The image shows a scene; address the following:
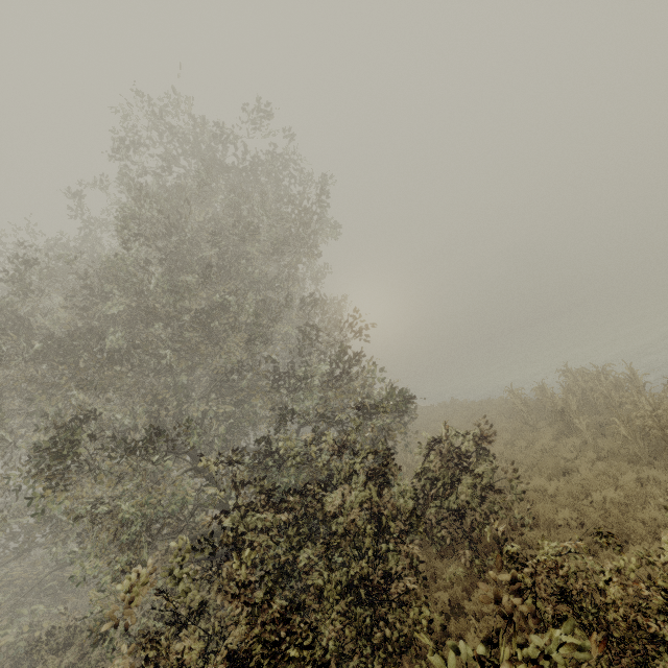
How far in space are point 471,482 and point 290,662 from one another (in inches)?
238

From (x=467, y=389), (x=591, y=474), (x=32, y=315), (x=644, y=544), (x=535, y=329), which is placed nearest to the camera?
(x=644, y=544)

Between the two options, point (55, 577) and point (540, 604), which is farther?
point (55, 577)

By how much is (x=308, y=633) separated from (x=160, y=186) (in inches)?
480

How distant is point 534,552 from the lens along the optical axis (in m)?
7.75

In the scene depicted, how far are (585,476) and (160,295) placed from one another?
12864 millimetres

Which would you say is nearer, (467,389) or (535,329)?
(467,389)

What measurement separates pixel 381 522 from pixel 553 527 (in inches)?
225

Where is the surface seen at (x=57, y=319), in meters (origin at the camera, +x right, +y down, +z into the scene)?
(-8.30, -0.42, 10.04)

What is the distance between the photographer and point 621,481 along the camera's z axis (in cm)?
873

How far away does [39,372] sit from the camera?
28.0 ft

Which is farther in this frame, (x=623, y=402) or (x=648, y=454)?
(x=623, y=402)

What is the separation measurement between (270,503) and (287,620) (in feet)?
9.89

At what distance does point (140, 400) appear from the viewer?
841cm

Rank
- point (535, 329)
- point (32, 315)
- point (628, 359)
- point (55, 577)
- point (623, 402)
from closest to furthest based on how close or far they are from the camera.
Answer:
point (32, 315) → point (623, 402) → point (55, 577) → point (628, 359) → point (535, 329)

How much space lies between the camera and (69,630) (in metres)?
9.91

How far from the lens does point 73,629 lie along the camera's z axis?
9.70m

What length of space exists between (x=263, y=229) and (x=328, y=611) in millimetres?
12462

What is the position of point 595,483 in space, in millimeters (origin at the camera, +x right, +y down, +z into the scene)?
(6984, 4001, 8922)

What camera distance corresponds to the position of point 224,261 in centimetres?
1002

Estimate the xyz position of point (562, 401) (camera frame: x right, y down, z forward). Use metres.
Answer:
(9.16, 2.71, 13.42)

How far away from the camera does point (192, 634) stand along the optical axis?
3.50m

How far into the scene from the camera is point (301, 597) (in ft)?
15.2
